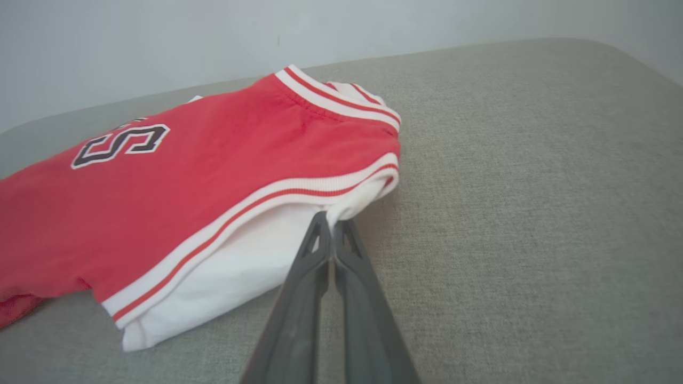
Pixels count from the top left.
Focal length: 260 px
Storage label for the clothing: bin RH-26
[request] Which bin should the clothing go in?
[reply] The clothing should go in bin RH-26.
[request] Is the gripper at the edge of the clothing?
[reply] Yes, it is.
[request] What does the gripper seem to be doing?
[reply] Picking up or folding clothing
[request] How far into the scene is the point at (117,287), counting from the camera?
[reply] 5.4 inches
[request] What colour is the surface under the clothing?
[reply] The surface is grey.
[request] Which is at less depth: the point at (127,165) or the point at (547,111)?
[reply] the point at (127,165)
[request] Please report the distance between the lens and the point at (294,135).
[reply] 6.5 inches
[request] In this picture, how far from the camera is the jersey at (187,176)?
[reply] 6.3 inches
